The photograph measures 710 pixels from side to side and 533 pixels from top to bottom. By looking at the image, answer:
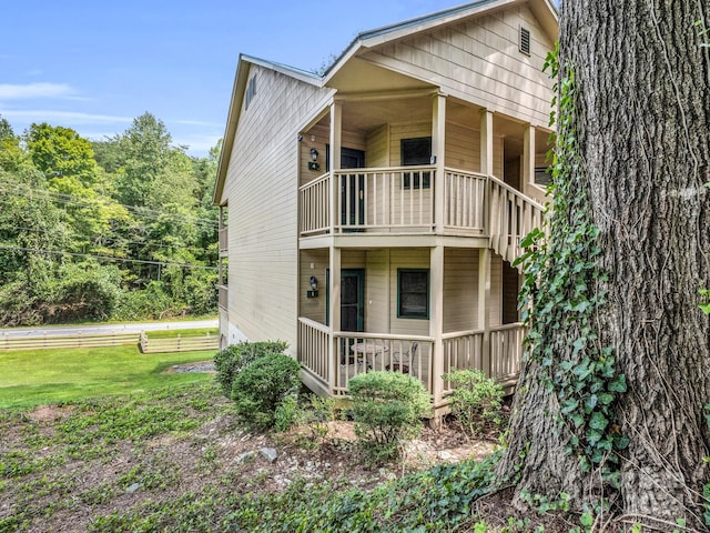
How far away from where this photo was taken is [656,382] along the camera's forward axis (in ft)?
6.81

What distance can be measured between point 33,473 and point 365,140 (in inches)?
360

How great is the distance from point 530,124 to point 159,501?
931 cm

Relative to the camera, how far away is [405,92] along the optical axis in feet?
21.6

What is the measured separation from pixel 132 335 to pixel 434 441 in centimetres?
2317

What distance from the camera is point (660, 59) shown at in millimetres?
2137

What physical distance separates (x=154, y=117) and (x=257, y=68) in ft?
118

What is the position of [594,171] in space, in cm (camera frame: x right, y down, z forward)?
(151, -60, 237)

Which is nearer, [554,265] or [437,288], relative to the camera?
[554,265]

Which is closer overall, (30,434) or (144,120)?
(30,434)

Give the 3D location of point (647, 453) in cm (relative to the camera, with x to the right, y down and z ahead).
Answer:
(162, 104, 208)

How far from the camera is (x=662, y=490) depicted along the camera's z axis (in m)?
2.01

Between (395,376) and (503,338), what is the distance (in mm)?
2724

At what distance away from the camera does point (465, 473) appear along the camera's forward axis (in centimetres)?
303

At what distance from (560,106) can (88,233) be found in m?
35.9

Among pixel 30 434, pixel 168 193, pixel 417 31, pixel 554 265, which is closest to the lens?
pixel 554 265

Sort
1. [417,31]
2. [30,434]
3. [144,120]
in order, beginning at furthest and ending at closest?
[144,120], [30,434], [417,31]

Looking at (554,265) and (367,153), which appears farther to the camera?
(367,153)

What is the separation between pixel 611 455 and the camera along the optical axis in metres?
2.17

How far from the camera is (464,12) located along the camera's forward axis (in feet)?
21.8

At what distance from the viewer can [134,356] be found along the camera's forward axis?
20.5 meters

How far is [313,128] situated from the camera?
28.2 feet

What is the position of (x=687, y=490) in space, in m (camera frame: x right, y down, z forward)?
(1.74, 1.17, 1.96)
